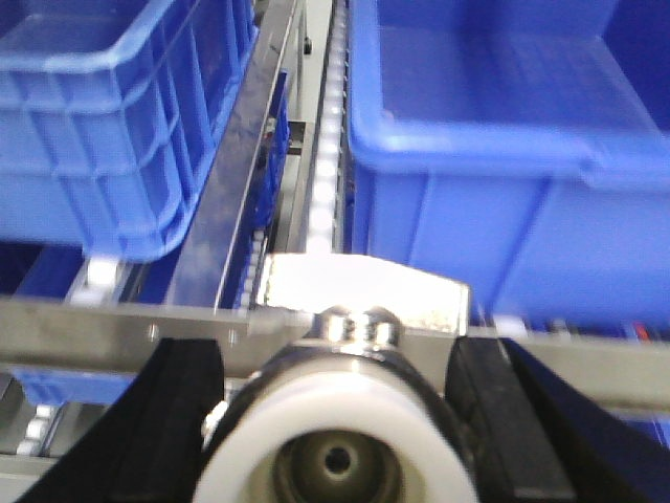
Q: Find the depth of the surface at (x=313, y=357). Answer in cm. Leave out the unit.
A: 10.1
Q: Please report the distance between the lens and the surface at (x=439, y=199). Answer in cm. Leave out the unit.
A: 30.3
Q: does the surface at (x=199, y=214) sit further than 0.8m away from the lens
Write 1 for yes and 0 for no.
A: 0
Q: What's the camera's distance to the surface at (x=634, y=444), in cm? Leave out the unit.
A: 7.4
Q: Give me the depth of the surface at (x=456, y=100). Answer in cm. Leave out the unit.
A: 59.3
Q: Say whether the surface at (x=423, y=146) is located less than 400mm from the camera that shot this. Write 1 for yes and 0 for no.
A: 1
